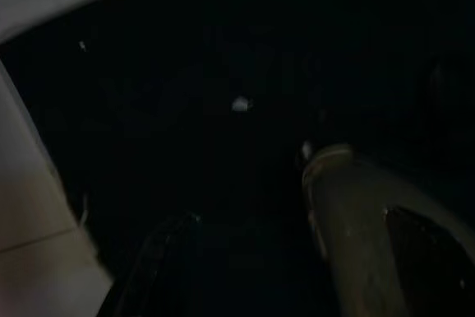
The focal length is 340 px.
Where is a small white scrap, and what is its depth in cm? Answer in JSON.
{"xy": [242, 104], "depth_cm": 53.9}
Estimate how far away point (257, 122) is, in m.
0.538
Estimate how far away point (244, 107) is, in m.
0.539
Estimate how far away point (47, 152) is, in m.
0.532
